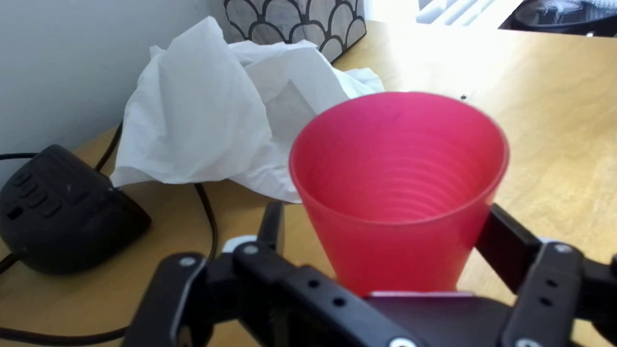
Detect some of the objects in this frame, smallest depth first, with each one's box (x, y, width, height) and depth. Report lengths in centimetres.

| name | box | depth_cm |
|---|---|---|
| black electronic device | [0, 145, 151, 129] | 20.6 |
| white crumpled tissue | [110, 17, 274, 185] | 22.2 |
| patterned tissue box | [224, 0, 142, 62] | 36.8 |

